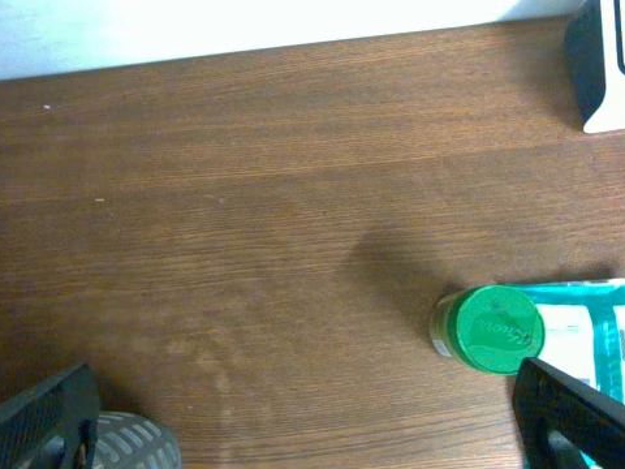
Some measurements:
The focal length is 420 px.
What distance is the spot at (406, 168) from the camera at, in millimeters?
Roughly 434 mm
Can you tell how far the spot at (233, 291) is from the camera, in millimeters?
Roughly 412 mm
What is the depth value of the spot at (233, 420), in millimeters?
Roughly 385 mm
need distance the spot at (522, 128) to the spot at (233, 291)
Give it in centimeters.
Roughly 34.0 cm
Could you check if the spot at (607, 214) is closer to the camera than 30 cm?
No
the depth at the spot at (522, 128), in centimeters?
Roughly 44.0 cm
